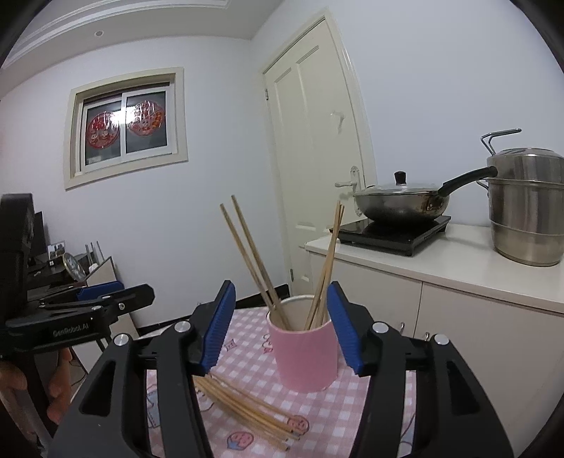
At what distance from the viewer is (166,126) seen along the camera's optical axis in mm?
1380

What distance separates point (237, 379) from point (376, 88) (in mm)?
1115

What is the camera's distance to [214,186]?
153.1 cm

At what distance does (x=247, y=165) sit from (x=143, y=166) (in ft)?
2.626

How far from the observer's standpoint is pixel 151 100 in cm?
127.9

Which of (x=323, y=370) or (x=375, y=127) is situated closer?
(x=323, y=370)

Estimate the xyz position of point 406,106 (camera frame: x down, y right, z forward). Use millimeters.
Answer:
(-508, 515, 683)

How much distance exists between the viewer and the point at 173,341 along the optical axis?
0.228 ft

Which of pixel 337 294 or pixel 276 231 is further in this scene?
pixel 276 231

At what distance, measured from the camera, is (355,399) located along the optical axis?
7.49 inches

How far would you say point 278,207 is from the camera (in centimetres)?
175.6

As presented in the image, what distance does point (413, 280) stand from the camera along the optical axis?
36.9 cm

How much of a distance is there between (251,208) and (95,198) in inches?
48.14

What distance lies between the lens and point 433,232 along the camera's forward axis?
19.17 inches

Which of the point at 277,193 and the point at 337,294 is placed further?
the point at 277,193

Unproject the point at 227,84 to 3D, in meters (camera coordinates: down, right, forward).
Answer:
(-1.201, -0.442, 1.472)

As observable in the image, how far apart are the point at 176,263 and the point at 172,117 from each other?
44.30 inches
